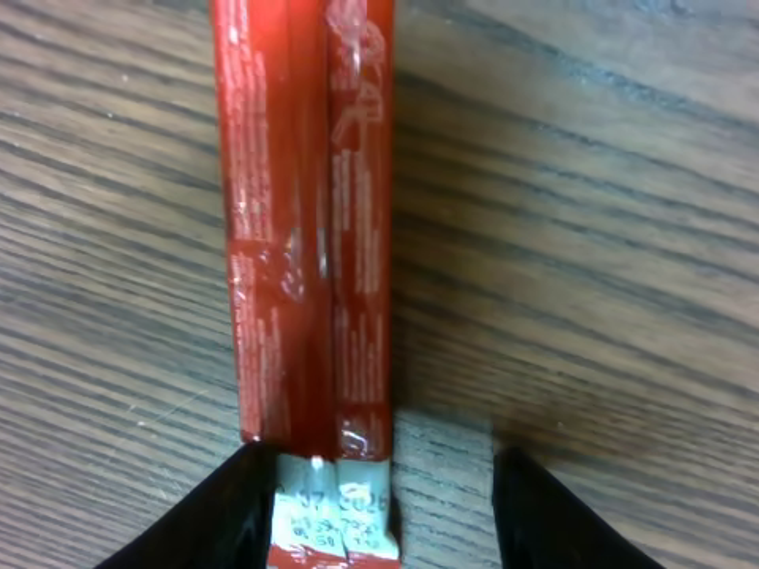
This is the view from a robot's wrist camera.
Question: In the approach direction, what's the distance between the fingertips and the slim red stick packet at column 310, row 223? Use mm. Roughly is fine.
Answer: approx. 11 mm

Question: Is the slim red stick packet at column 310, row 223 right of the gripper or left of it?
Answer: left

